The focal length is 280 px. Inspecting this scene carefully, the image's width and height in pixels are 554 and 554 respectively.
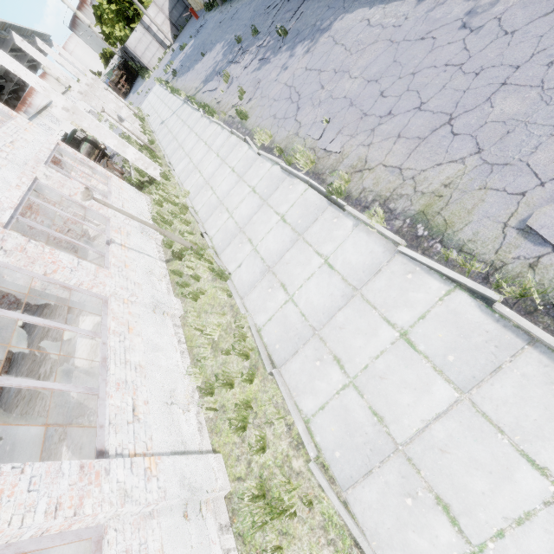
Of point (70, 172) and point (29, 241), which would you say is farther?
point (70, 172)

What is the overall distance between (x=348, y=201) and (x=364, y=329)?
269 cm

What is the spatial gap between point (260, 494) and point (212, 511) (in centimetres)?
82

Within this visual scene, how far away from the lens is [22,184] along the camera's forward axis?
739 centimetres

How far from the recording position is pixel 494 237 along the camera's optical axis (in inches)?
146

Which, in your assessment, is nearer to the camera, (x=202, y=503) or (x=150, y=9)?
(x=202, y=503)

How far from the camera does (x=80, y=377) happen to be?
24.6ft

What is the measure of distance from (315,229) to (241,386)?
3.51 m

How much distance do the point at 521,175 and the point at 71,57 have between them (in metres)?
34.8

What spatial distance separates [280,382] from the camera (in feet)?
15.5

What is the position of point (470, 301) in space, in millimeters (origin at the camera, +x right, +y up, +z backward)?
(2505, -319, -3586)

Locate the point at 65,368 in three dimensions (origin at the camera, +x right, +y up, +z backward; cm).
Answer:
(-651, -281, -852)

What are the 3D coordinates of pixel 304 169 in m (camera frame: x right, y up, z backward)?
(0.69, 2.72, -6.99)

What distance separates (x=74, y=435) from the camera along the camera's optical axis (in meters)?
6.37

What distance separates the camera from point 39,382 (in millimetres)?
4133

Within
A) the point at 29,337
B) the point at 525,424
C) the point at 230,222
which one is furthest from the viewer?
the point at 29,337

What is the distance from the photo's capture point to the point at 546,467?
265 cm

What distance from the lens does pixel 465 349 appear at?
3.42m

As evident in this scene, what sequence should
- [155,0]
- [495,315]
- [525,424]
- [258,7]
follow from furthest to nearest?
[155,0] > [258,7] > [495,315] > [525,424]

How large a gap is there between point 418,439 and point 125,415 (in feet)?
14.3

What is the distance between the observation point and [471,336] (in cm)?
343

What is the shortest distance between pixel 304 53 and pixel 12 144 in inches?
394

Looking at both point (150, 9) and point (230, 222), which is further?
point (150, 9)
